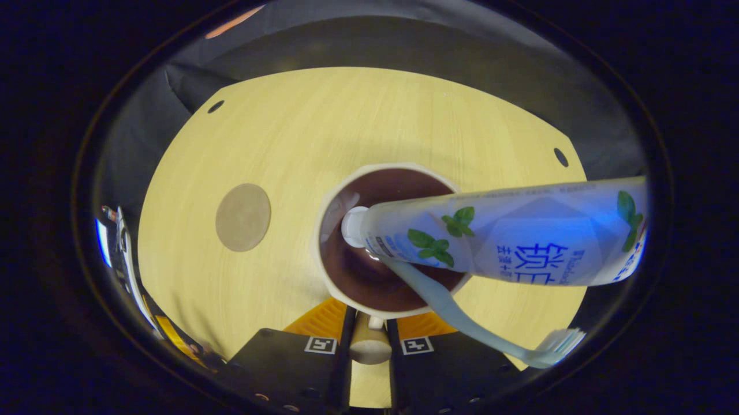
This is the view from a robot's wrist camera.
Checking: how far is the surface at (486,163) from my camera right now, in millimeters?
~192 mm

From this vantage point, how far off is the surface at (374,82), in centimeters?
~24.0 cm

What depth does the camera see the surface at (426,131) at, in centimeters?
~20.4 cm

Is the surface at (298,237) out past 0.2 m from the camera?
nope

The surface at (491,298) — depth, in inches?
~5.7 in

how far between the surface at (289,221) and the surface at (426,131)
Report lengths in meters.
~0.198 m

